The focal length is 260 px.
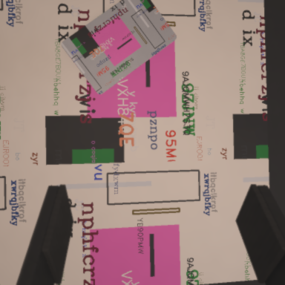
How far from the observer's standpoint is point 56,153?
0.698ft

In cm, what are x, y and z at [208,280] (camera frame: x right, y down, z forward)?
(5.7, 12.1, 22.9)

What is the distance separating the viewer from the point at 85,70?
216 millimetres

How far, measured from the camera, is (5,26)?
0.684 ft

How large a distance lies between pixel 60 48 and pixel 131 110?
0.079 meters

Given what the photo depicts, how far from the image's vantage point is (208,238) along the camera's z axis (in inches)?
9.06

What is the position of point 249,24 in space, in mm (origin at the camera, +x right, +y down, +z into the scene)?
(96, -107, 238)

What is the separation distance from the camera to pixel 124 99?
221 millimetres

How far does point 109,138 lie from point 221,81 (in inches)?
4.41

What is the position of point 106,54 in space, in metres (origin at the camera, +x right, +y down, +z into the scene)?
(-0.031, -0.075, 0.219)

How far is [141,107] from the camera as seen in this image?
0.223 metres

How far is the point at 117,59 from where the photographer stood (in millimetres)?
220

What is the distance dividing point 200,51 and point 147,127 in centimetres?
8.3

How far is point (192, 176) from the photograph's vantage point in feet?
0.751

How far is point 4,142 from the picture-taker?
207mm
